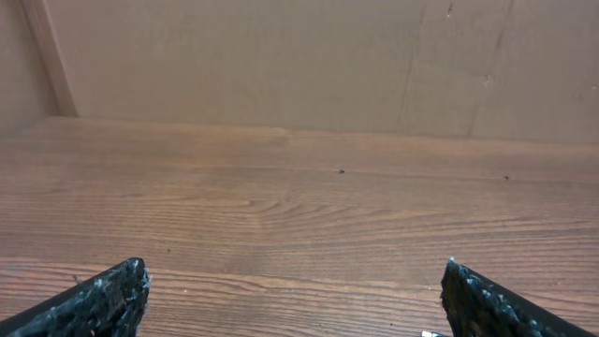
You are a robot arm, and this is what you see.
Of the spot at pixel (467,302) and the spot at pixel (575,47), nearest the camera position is the spot at pixel (467,302).
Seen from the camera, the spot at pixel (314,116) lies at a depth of 0.611 m.
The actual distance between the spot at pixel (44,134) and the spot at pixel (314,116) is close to 0.514 m.
